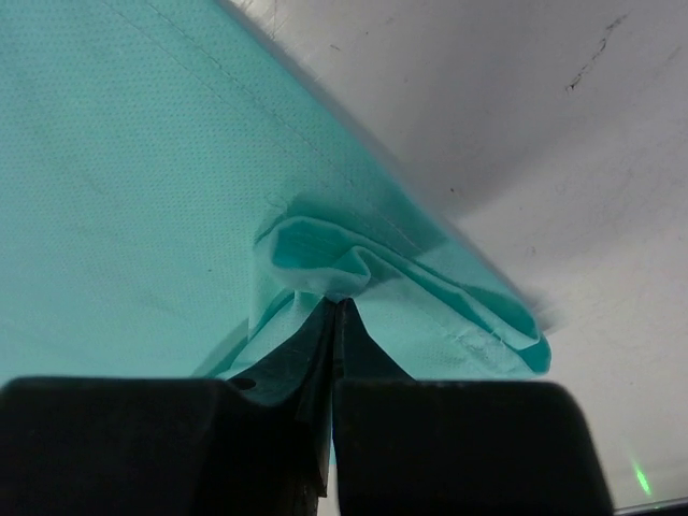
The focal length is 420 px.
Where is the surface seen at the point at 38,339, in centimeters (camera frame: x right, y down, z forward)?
(-13.7, 3.6, 18.2)

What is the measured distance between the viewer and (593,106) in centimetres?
10.6

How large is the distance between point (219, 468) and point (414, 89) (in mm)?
96

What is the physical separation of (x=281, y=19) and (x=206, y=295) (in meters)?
0.10

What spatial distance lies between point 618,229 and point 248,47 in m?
0.12

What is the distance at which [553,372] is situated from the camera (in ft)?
0.62

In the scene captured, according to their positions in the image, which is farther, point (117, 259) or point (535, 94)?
point (117, 259)

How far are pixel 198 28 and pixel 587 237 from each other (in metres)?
0.13

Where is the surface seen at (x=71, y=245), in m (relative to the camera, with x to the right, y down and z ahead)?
(-0.096, -0.003, 0.143)

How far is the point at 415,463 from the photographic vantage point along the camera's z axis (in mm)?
30

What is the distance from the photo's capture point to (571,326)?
16.7cm

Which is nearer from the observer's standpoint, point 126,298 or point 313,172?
point 313,172

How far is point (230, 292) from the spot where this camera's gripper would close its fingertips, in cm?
4.1

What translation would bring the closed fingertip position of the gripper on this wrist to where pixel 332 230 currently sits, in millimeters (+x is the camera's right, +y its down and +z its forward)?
(-1, -26, -17)

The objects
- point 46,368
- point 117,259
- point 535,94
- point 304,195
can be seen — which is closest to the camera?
point 535,94

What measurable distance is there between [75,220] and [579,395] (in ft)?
0.74

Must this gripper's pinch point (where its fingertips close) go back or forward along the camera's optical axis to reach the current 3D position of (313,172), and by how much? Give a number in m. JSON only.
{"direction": "back", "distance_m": 0.028}

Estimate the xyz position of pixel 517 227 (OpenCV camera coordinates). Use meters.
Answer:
(0.052, -0.009, 0.134)

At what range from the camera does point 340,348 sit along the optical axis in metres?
0.10

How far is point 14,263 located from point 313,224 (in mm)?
112

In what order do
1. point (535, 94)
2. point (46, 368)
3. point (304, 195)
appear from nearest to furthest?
1. point (535, 94)
2. point (304, 195)
3. point (46, 368)

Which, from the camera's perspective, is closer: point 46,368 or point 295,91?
point 295,91

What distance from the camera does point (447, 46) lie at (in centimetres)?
9.8

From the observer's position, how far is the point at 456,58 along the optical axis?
9.9cm

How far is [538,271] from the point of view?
0.481ft

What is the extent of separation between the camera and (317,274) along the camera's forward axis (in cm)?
13.6

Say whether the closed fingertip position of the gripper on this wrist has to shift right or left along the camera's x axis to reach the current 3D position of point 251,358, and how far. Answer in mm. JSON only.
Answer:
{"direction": "left", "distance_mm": 37}
